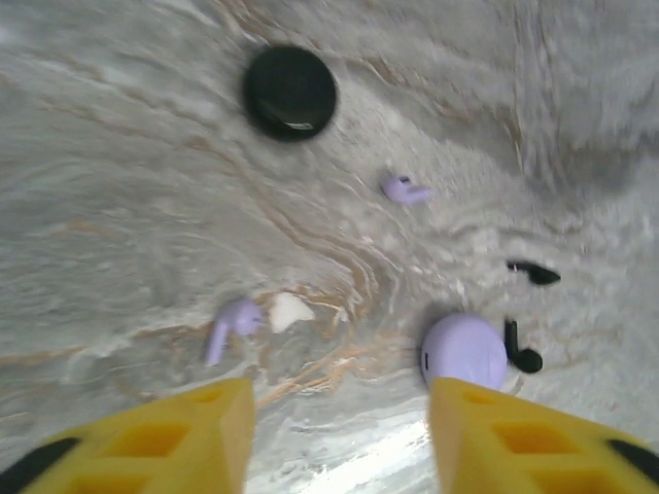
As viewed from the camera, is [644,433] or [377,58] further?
[644,433]

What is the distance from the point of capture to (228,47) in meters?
0.204

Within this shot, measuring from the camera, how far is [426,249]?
0.233 metres

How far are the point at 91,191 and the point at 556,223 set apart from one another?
0.280 metres

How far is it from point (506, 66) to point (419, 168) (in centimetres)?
11.7

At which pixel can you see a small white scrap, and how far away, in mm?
[288,309], 196 mm

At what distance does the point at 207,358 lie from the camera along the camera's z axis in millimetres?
175

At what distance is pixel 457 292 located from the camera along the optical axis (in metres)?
0.237

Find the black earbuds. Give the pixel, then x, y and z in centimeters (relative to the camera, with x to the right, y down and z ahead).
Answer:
(528, 360), at (11.5, 6.7, 23.7)

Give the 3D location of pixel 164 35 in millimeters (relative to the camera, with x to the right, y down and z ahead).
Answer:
(-82, -102, 192)

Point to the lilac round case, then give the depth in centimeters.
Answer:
(465,351), 20.9 centimeters

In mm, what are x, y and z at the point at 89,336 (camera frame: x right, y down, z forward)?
(-99, 36, 162)

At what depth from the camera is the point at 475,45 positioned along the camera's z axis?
27.5cm

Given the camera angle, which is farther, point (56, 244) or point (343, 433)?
point (343, 433)

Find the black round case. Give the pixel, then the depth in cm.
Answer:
(290, 92), 19.2 cm

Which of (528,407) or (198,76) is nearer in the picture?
(528,407)

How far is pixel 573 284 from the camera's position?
0.906 feet

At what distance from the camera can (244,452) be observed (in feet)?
0.275

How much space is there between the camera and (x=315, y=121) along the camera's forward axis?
0.197m

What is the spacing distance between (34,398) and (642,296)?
1.246 feet

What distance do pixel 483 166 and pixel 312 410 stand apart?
181 mm
